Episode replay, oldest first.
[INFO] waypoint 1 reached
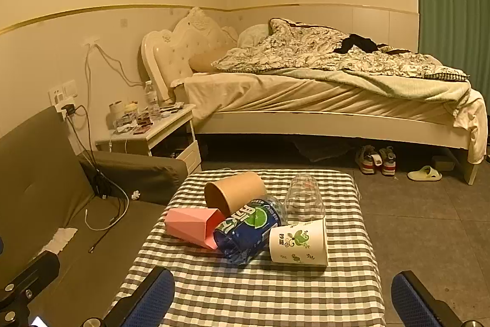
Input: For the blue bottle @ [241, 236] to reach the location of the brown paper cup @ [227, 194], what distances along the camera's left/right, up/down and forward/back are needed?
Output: Left 1.2 inches, up 2.3 inches, forward 2.0 inches.
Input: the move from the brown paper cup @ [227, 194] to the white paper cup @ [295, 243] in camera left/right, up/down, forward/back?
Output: Right 4.2 inches, down 2.7 inches, back 2.4 inches.
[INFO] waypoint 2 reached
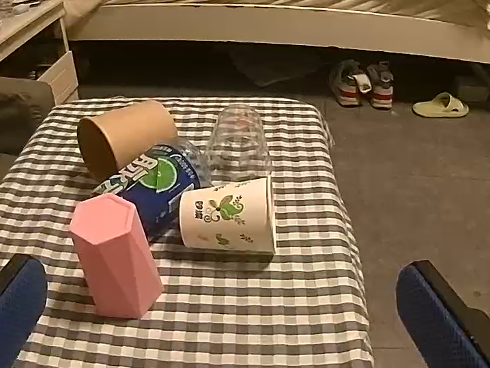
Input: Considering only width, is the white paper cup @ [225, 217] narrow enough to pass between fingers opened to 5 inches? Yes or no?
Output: Yes.
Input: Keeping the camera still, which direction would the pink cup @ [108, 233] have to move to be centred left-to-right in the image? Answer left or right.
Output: Right.
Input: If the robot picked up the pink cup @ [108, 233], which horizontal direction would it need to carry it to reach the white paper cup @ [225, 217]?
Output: Right.
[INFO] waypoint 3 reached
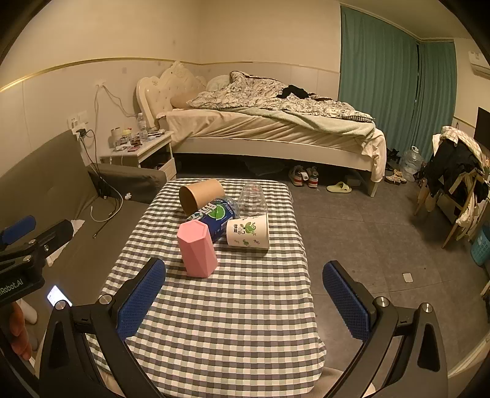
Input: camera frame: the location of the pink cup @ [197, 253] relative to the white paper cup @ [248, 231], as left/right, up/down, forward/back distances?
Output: Left 3.2 inches, down 1.1 inches, back 2.3 inches.
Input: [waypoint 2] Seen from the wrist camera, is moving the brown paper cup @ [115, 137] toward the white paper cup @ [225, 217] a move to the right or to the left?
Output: Right.
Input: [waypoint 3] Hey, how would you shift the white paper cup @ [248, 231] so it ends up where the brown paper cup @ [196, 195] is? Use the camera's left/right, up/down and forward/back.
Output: Left 4.5 inches, up 2.8 inches, forward 2.2 inches.
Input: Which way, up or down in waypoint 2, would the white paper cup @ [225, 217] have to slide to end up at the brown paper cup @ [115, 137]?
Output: Up.
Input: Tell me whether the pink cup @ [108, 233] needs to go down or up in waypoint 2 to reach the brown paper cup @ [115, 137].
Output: Up.
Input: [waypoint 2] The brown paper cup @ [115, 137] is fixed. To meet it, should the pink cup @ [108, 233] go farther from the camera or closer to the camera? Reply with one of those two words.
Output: Farther.
